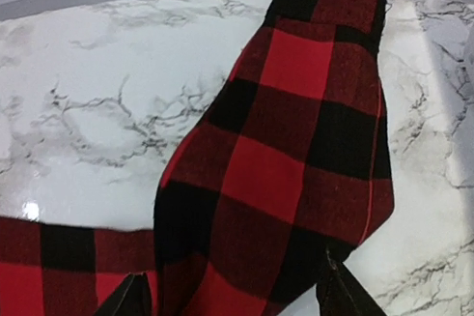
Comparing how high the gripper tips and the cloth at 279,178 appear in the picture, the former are lower.
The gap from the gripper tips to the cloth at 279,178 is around 84 mm.
